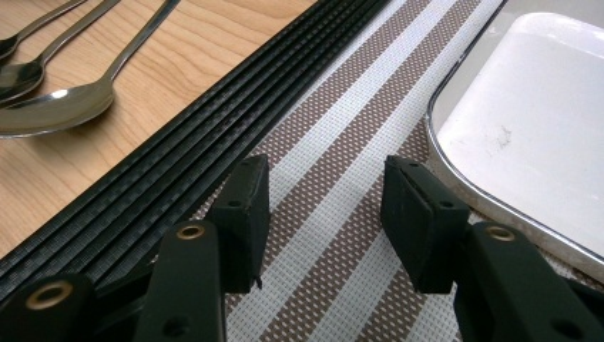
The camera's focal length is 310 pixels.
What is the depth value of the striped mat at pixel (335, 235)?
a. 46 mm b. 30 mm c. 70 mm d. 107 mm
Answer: d. 107 mm
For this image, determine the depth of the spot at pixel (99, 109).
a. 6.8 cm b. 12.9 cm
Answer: b. 12.9 cm
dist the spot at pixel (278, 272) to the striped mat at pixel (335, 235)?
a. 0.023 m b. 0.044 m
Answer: a. 0.023 m
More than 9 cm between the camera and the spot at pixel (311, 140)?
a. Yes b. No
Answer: a. Yes
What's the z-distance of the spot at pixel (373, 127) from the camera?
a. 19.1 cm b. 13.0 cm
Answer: b. 13.0 cm
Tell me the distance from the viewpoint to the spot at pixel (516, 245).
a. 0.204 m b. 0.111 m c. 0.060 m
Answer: c. 0.060 m
